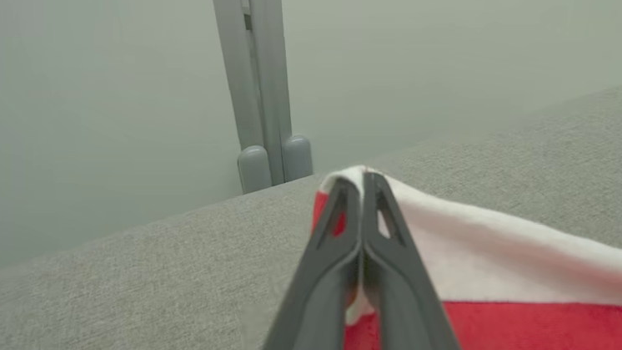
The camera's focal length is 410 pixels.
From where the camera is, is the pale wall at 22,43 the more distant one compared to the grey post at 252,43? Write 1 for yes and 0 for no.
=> 0
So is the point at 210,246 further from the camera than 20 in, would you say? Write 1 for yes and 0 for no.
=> 0
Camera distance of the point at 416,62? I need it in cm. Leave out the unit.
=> 60.0
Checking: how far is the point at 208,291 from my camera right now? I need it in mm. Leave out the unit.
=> 209
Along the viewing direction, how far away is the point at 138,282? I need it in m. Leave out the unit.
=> 0.220
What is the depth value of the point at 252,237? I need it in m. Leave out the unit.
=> 0.242
